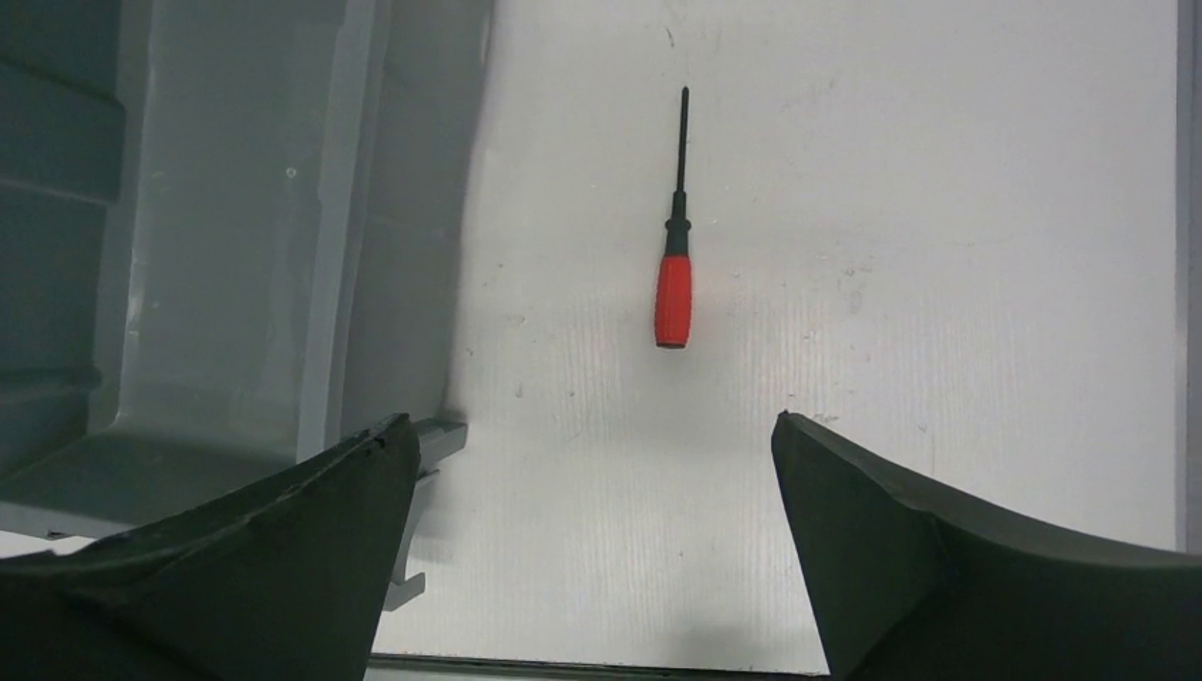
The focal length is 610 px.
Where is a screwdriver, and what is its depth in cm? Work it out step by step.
Position in the image: (673, 291)
Endpoints: (670, 348), (688, 91)
Apparent size = √((688 - 670)² + (348 - 91)²) = 258 px
Real size ≈ 16.6 cm
Depth = focal length · real size / apparent size = 610 · 16.6 / 258 = 39.2 cm
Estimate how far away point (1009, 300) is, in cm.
37.1
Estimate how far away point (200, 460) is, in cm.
43.0
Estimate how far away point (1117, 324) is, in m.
0.364
